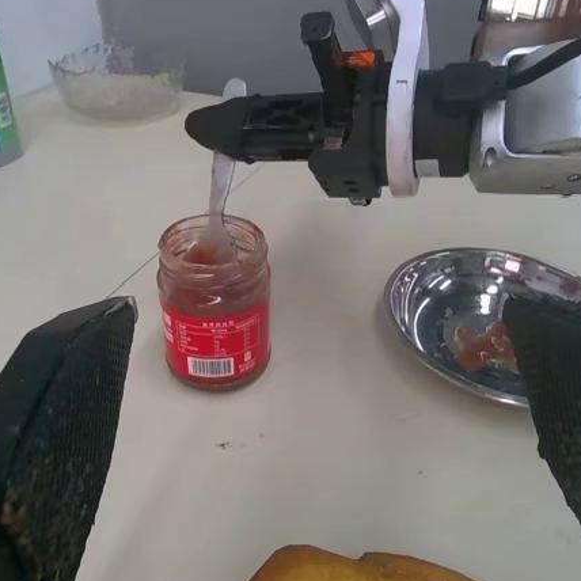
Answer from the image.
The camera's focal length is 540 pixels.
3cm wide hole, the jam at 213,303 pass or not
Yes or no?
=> No.
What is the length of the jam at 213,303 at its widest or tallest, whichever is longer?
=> Approximately 8.9cm.
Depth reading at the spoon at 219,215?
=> Approximately 26.8cm.
